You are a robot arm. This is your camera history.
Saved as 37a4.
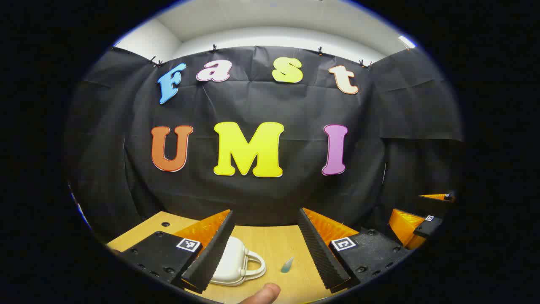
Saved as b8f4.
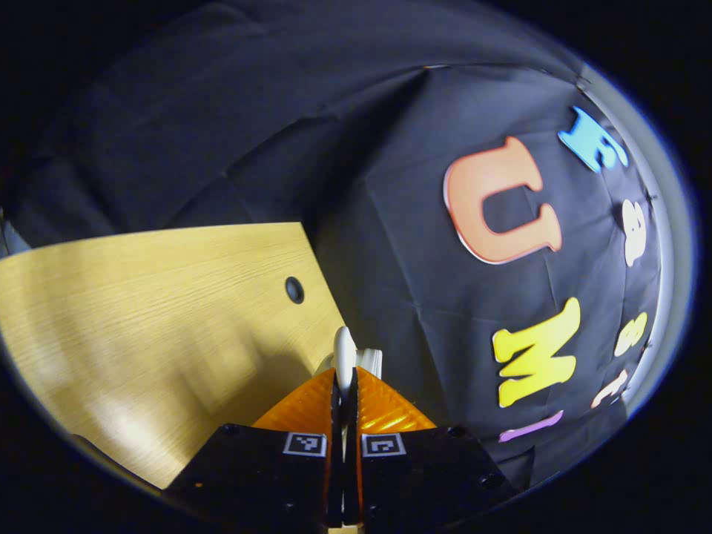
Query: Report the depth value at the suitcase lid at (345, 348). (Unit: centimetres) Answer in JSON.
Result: {"result_cm": 12.3}
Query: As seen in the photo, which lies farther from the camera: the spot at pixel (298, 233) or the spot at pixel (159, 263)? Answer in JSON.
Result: {"result": "spot at pixel (298, 233)"}
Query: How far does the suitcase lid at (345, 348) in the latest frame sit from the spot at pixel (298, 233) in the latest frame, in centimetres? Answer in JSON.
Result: {"result_cm": 44.9}
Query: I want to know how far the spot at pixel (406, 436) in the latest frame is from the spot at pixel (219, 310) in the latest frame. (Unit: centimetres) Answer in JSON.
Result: {"result_cm": 26.0}
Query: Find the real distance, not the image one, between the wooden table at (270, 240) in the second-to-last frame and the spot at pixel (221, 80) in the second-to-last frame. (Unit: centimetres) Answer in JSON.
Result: {"result_cm": 97.1}
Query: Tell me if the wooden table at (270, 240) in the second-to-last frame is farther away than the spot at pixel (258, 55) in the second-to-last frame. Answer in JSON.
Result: {"result": false}
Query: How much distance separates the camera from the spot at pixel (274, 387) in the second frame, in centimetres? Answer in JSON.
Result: {"result_cm": 26.5}
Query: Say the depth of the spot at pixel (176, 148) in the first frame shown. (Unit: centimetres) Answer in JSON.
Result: {"result_cm": 61.4}
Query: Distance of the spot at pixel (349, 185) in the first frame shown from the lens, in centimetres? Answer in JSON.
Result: {"result_cm": 66.7}
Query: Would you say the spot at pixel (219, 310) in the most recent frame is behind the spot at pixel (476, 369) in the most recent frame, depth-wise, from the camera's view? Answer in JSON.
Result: {"result": false}
